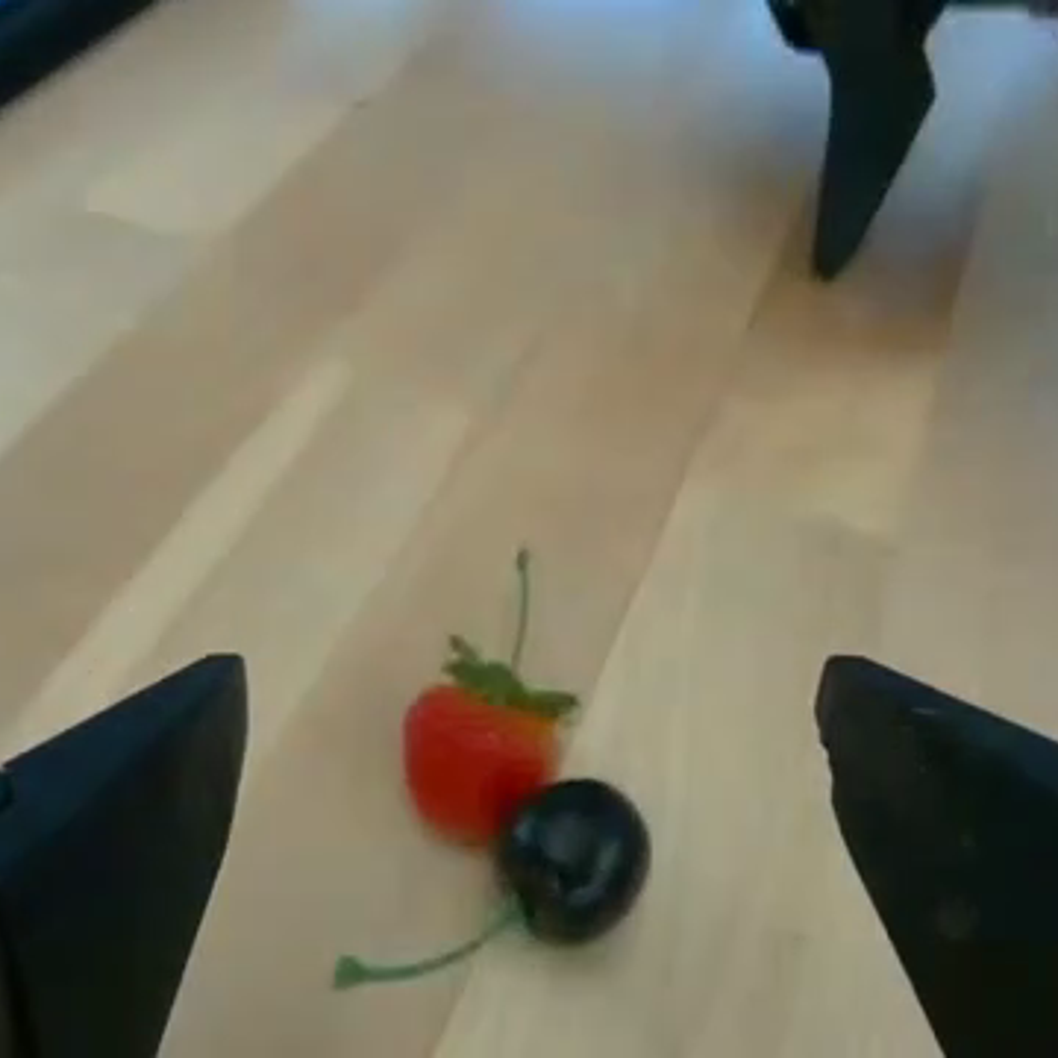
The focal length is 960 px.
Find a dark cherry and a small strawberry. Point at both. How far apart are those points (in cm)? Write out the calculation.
Dark cherry: pixel (577, 847), depth ≈ 14.6 cm
Small strawberry: pixel (480, 721), depth ≈ 16.5 cm
Gap in the image plane ≈ 2.1 cm
Depth gap = 16.5 - 14.6 = 1.9 cm
Total distance = √(gap in the image plane² + depth gap²) = √(2.1² + 1.9²) = 2.8 cm
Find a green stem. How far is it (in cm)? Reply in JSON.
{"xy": [354, 971], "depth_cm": 15.2}
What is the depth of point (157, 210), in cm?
27.1
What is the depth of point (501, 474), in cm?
21.7
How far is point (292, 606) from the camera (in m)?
0.193
